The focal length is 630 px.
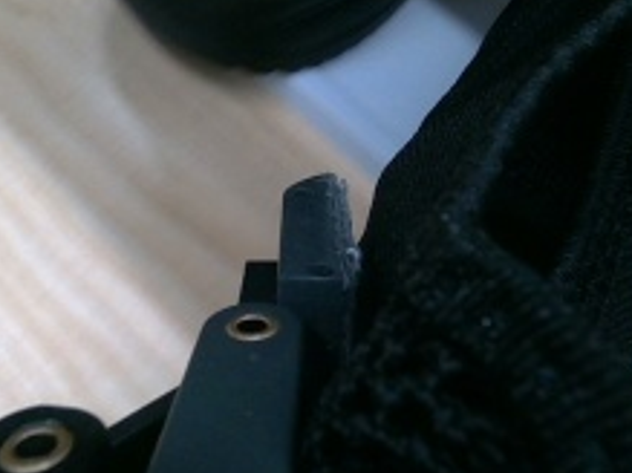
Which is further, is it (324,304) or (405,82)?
(405,82)

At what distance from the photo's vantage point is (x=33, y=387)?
0.155 m

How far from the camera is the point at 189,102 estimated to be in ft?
0.647

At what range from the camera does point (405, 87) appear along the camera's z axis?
20.1 cm

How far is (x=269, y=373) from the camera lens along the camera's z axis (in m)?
0.073

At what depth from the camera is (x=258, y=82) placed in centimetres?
20.5

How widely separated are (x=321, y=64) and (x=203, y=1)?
4.7 cm

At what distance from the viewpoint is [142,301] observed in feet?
0.550

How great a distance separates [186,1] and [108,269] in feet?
0.248

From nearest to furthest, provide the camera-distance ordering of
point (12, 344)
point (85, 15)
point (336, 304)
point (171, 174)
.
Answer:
1. point (336, 304)
2. point (12, 344)
3. point (171, 174)
4. point (85, 15)

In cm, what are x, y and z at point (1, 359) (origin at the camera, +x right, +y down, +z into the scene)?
(-7.9, 3.1, 15.7)

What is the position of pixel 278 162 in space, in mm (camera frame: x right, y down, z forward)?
(-12, -23, 192)

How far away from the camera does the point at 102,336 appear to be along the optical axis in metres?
0.162

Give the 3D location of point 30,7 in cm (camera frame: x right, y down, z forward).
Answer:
(-9.6, -7.7, 20.5)

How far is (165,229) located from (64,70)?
0.066 metres

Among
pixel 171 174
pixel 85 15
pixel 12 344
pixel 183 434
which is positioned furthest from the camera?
pixel 85 15

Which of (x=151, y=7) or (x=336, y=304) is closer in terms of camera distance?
(x=336, y=304)

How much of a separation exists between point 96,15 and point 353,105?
93mm

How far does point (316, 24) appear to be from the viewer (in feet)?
0.588

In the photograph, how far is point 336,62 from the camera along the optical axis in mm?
200

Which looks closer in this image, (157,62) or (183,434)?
(183,434)

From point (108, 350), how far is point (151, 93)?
0.083 meters
